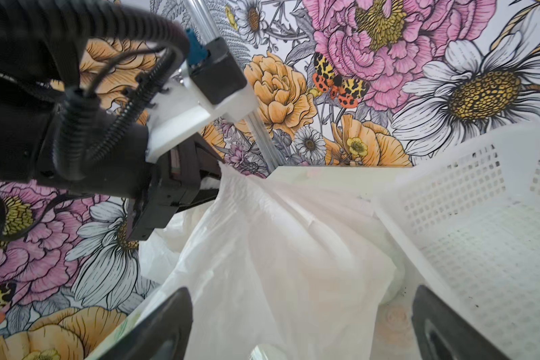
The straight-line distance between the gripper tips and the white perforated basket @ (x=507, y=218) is 39.5cm.
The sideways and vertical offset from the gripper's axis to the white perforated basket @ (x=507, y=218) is 31.2cm right and 12.6cm down.
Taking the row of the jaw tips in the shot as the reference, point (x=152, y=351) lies below it.
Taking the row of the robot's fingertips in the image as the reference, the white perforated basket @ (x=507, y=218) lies above it.
